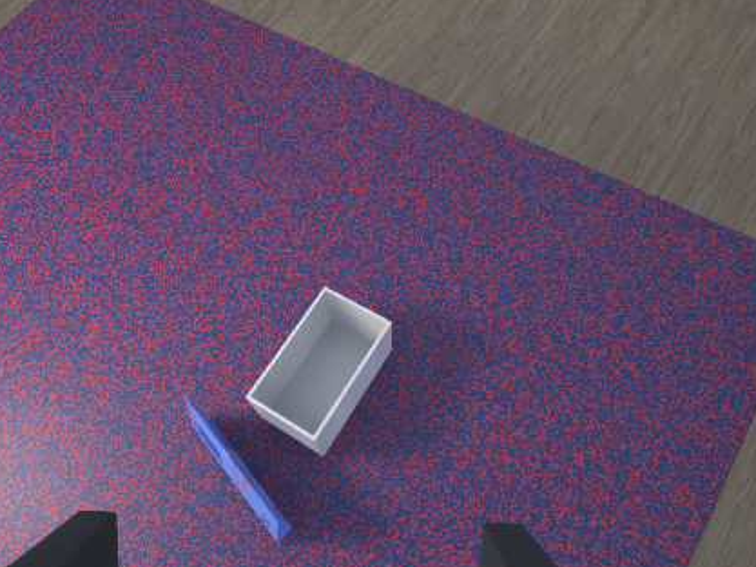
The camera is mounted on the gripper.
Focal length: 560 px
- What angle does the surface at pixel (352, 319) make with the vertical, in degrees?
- Roughly 1 degree.
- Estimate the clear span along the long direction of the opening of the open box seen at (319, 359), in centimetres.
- Roughly 8.0 cm.
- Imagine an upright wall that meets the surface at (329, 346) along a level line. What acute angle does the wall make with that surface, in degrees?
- Roughly 89 degrees.
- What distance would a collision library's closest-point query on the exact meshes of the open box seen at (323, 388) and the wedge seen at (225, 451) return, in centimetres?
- Roughly 2.6 cm.
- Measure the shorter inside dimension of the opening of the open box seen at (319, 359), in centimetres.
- Roughly 4.4 cm.
